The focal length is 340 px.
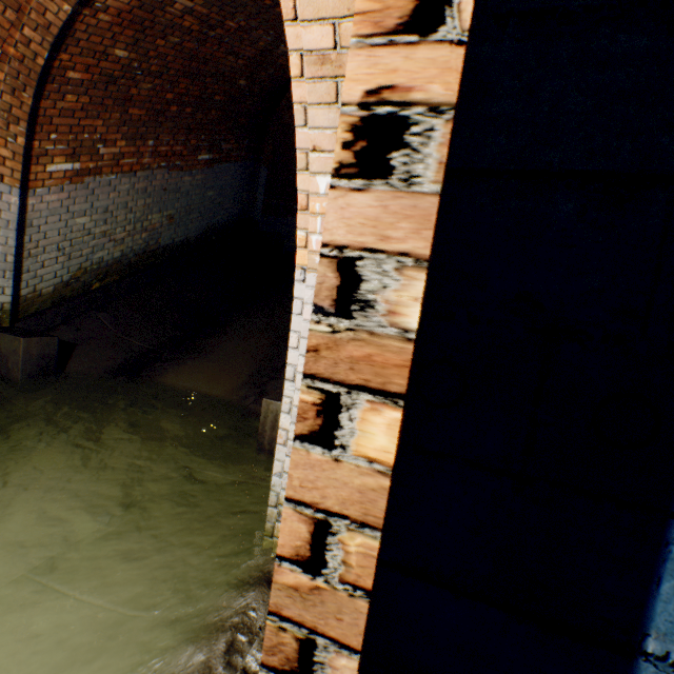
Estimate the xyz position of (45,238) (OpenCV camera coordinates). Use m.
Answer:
(-3.70, -1.25, 4.28)

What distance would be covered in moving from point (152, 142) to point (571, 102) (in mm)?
6398

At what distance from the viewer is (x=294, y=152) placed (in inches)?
473

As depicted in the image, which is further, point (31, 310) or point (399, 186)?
point (31, 310)

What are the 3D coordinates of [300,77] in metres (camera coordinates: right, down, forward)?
(-0.13, -0.96, 1.25)

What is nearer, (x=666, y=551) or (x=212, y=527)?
(x=666, y=551)

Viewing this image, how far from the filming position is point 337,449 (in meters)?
0.57

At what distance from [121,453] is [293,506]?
3.35 m

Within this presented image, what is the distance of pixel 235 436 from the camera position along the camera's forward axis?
322 cm

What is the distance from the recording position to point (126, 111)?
191 inches

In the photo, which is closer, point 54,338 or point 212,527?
point 212,527

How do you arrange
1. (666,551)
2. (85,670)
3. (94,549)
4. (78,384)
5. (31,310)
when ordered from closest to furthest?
(666,551) → (85,670) → (94,549) → (78,384) → (31,310)

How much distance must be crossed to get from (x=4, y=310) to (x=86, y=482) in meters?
2.56

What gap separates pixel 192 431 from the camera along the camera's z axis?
11.3ft

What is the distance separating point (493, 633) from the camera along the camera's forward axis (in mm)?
805

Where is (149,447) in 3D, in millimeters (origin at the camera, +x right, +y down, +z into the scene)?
(-1818, 1065, 3260)

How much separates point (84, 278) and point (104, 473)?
128 inches

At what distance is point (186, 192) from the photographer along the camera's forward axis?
6.32 meters

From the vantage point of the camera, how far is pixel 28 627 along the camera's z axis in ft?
4.74

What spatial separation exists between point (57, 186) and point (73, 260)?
930 mm

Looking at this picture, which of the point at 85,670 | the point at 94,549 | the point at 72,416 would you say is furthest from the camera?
the point at 72,416

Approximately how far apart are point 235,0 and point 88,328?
4.99 metres

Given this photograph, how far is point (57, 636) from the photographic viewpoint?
140 centimetres
